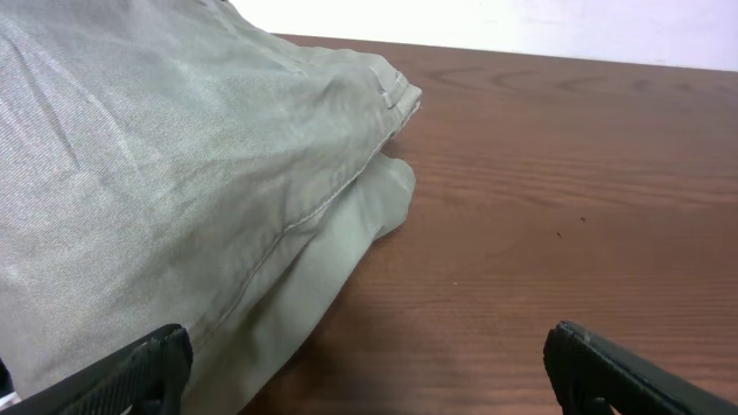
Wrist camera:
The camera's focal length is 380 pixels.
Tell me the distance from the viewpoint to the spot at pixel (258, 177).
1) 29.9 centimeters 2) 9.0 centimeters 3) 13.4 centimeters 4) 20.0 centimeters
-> 3) 13.4 centimeters
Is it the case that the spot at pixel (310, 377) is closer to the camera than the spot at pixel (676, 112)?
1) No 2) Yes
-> 2) Yes
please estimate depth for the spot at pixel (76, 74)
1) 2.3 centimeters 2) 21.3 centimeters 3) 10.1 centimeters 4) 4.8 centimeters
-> 3) 10.1 centimeters
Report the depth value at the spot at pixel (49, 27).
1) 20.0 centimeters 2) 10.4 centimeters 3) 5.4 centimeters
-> 2) 10.4 centimeters
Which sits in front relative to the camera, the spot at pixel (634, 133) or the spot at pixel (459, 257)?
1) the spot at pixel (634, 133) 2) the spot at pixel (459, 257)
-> 2) the spot at pixel (459, 257)
